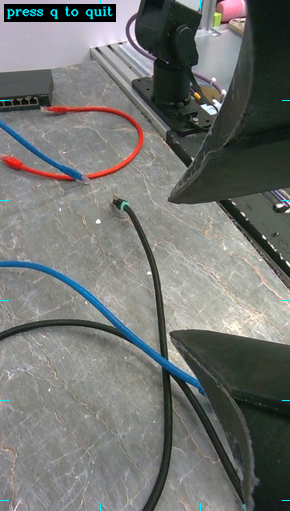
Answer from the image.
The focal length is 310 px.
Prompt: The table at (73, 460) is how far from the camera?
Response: 22.8cm

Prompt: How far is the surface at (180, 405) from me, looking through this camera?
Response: 25.2cm

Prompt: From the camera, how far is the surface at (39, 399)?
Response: 25.4cm

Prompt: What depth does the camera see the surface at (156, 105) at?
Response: 53.1cm

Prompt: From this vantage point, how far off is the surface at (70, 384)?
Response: 26.2cm

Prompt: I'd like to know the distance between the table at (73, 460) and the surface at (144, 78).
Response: 62.3cm

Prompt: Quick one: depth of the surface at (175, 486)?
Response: 21.8cm

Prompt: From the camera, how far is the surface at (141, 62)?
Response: 66.5cm

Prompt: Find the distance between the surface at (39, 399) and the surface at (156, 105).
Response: 48.2cm

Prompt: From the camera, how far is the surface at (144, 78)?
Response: 59.8cm

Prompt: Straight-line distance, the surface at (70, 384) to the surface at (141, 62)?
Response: 66.5cm

